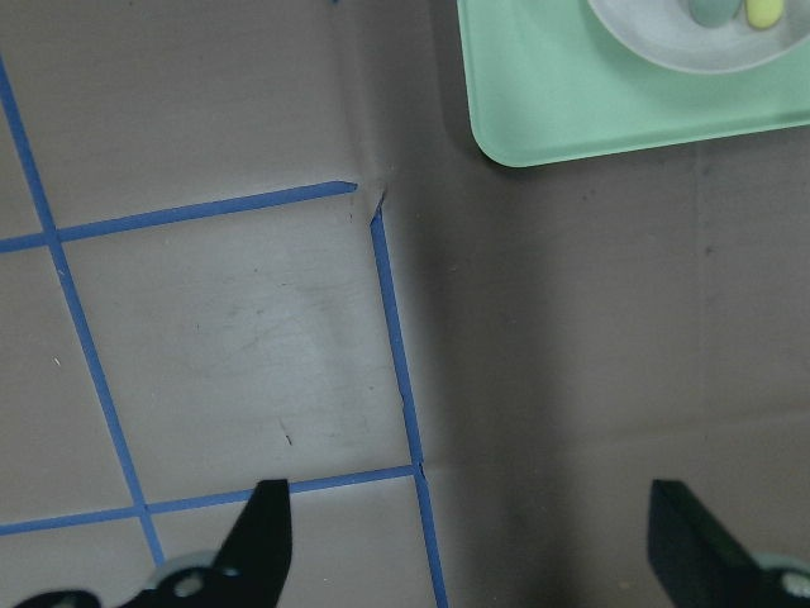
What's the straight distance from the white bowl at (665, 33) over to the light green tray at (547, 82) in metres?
0.086 m
